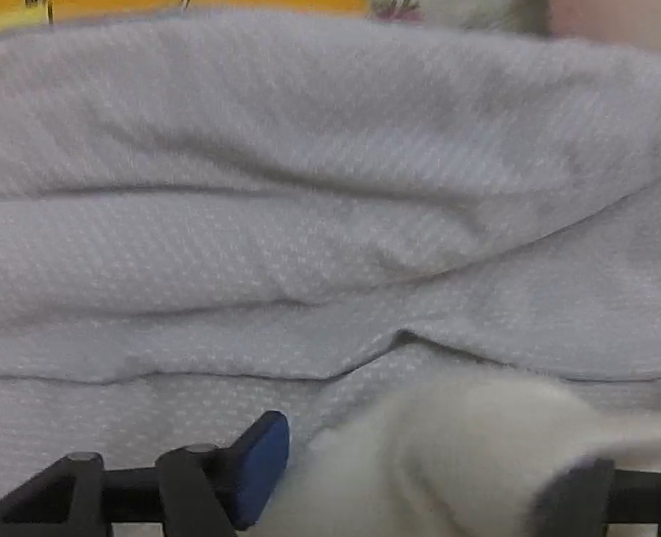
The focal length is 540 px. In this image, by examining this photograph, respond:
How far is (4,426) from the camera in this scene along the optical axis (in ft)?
0.615

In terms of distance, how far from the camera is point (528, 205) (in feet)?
0.790

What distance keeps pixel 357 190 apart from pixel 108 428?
14.4 centimetres

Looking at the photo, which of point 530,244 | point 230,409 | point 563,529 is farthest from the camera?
point 530,244

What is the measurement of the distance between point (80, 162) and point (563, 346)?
0.241 metres

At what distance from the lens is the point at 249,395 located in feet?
0.709

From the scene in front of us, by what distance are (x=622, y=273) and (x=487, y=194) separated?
10.1cm

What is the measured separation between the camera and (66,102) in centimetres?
21.7

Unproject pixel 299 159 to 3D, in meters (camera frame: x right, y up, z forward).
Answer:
(-0.014, 0.046, 0.228)

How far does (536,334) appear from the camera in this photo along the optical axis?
0.820ft

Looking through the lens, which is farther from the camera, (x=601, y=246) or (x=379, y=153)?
(x=601, y=246)

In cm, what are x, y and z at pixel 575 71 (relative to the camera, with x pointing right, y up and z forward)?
(11.7, 9.8, 23.5)

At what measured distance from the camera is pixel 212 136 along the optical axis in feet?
0.732

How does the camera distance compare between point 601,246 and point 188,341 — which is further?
point 601,246

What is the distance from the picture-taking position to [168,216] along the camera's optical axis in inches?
8.85

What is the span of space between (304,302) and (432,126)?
0.094 metres

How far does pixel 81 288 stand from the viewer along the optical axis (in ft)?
0.687

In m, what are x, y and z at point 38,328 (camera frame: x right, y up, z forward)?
(-0.123, -0.024, 0.203)

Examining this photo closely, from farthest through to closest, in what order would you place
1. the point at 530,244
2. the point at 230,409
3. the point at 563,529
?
1. the point at 530,244
2. the point at 230,409
3. the point at 563,529

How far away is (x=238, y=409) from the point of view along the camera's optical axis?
21.1 centimetres

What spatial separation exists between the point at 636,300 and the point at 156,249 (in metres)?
0.244
